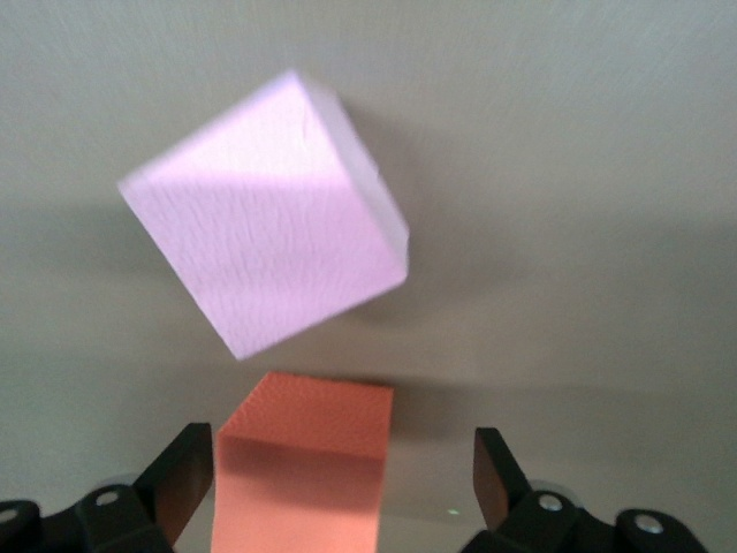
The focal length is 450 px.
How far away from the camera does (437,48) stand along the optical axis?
0.512 ft

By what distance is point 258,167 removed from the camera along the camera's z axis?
11.4 cm

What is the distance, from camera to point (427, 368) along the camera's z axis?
7.77 inches

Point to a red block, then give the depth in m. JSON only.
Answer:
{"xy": [306, 460], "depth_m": 0.147}

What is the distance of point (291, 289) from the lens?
12.4cm

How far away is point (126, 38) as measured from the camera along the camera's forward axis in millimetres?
164

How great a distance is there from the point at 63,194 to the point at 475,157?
6.70 inches

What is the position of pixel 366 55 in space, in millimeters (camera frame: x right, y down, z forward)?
(-2, -81, 159)

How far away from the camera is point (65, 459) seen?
0.23 meters

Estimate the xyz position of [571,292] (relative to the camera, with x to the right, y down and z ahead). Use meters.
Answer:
(0.081, 0.004, 0.180)

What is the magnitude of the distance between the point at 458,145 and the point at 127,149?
5.17 inches

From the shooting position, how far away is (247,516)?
5.94 inches

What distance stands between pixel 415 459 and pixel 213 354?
10.7 cm

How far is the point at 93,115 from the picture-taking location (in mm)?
175

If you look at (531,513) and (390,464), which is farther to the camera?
(390,464)

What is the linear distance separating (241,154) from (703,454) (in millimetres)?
230

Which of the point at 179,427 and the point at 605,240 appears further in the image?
the point at 179,427

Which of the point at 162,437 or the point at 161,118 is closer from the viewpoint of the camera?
the point at 161,118
